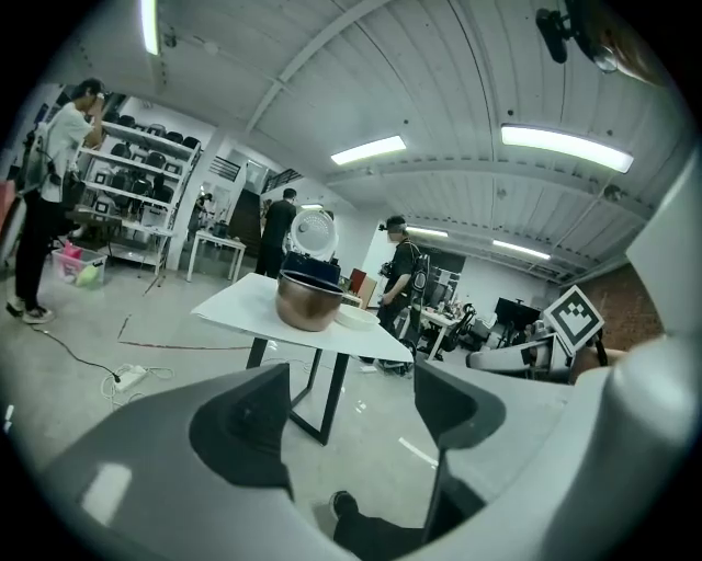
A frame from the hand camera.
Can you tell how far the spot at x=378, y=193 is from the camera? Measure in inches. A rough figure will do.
140 inches.

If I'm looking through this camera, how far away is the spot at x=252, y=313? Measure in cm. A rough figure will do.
44 centimetres.

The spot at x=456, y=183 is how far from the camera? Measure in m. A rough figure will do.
2.19 metres.

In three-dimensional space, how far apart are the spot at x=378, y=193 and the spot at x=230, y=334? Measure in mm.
3851 millimetres.

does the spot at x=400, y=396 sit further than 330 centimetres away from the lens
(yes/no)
No.

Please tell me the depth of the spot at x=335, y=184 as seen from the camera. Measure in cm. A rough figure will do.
345 centimetres.

